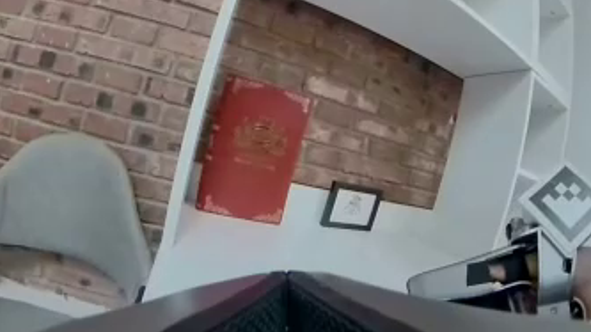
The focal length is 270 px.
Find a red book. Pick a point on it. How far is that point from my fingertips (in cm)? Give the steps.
Where the fingertips would meet: at (309, 267), depth: about 11.0 cm
Red book: at (261, 119), depth: about 52.2 cm
Forward = object depth - fingertip depth = 52.2 - 11.0 = 41.2 cm
Right of the fingertips: about -6.5 cm
Down from the fingertips: about -10.1 cm
Straight-line distance = sqrt(forward^2 + right^2 + down^2) = sqrt(41.2^2 + (-6.5)^2 + (-10.1)^2) = 42.9 cm
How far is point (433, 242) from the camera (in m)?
0.722
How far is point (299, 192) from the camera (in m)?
0.626
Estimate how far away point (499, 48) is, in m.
0.514
